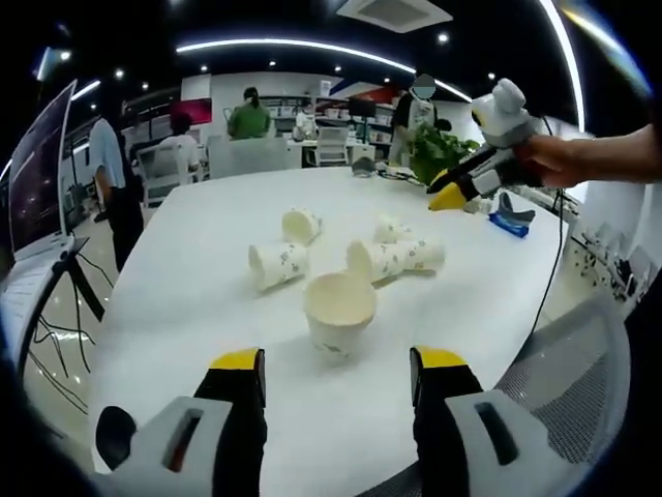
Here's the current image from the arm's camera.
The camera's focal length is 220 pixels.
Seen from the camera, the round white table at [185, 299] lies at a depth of 29.4 cm.
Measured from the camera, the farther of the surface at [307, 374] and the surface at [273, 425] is the surface at [307, 374].
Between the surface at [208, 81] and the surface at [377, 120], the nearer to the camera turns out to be the surface at [208, 81].
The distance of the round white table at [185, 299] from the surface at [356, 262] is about 29.4 cm.
